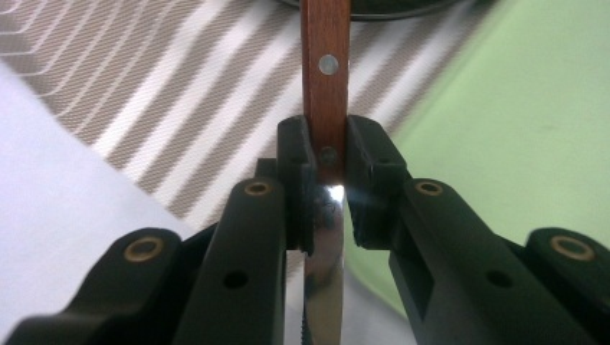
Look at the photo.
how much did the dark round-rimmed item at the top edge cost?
Can't tell the price from a photo.
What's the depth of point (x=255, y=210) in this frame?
2.8 inches
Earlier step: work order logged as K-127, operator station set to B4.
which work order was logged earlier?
The logged work order was K-127.
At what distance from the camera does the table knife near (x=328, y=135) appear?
4.0 inches
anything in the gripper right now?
Yes, it's holding a knife with a brown wooden handle.
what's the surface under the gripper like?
It's a pale surface with a striped mat and a flat light green piece on it.
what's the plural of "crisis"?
Crises
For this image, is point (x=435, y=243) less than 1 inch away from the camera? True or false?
false
